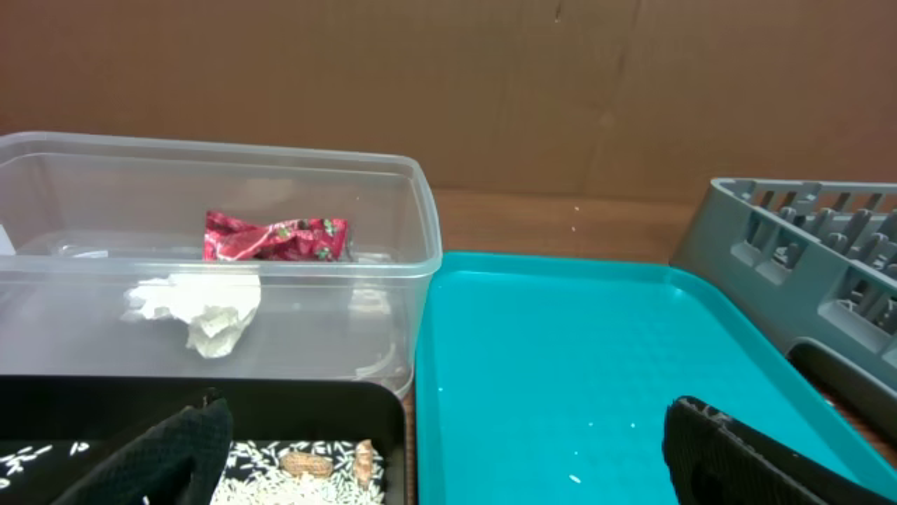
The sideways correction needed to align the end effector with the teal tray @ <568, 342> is 0.10 m to the right.
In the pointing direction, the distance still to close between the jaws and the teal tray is 0.23 m.
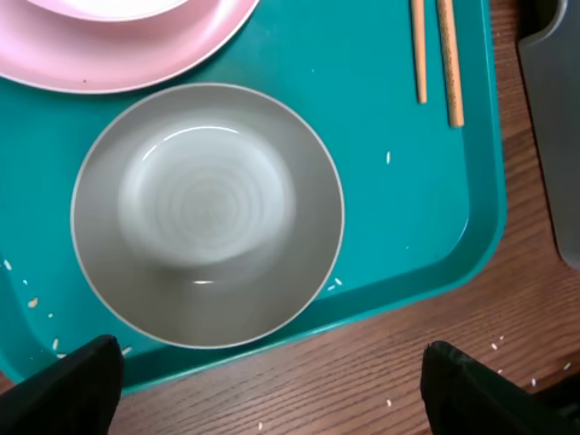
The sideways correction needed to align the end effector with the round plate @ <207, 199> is 0.04 m to the left.
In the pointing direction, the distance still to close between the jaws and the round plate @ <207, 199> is 0.13 m.
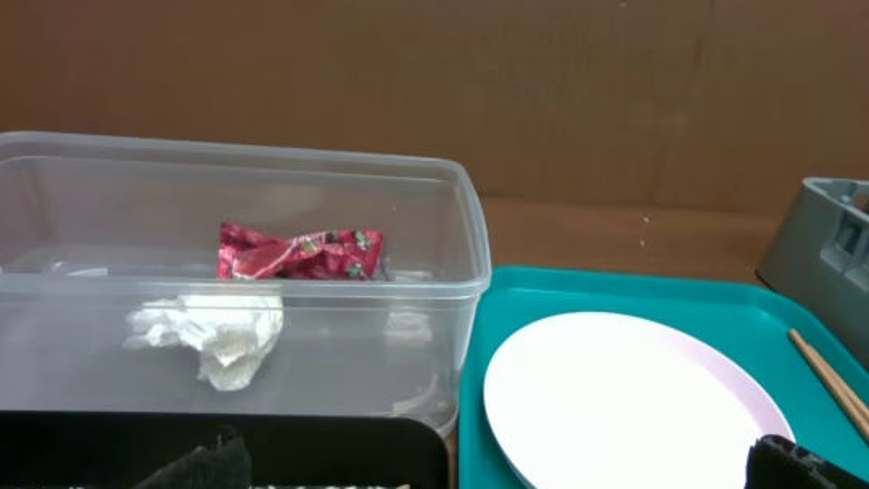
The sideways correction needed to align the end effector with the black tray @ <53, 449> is 0.20 m to the left.
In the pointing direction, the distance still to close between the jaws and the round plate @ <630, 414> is 0.19 m.
